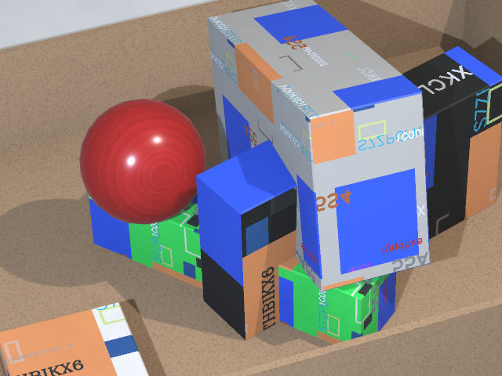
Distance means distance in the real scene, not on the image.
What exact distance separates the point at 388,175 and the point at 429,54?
26.6 centimetres

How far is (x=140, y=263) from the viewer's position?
1035 millimetres

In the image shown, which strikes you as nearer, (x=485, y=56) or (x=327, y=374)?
(x=327, y=374)

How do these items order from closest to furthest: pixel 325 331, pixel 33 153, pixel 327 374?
pixel 327 374 < pixel 325 331 < pixel 33 153

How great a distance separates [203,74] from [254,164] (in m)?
0.189

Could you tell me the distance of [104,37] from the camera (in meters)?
1.087

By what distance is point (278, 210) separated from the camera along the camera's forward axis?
0.943 meters

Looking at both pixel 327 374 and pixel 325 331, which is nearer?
pixel 327 374

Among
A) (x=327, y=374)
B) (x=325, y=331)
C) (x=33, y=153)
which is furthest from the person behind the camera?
(x=33, y=153)

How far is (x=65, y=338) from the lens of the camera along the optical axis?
95.3 centimetres

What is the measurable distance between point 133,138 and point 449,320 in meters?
0.192

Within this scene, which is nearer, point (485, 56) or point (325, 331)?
point (325, 331)

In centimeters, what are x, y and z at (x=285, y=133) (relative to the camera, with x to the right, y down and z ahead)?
(1.8, -2.8, 94.1)

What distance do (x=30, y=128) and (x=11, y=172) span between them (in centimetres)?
3.1

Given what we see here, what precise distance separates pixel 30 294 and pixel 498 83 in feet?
0.936

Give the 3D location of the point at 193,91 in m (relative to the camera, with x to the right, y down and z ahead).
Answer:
(-0.036, -0.061, 1.137)

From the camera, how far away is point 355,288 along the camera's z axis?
95.3 cm

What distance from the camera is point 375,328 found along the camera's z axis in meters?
0.981

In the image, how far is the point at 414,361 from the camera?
0.905 m

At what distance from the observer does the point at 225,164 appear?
0.955m

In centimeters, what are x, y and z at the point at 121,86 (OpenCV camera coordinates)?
(-7.9, -6.2, 111.5)

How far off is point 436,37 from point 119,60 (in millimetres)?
215

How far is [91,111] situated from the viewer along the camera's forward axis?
111.8 centimetres
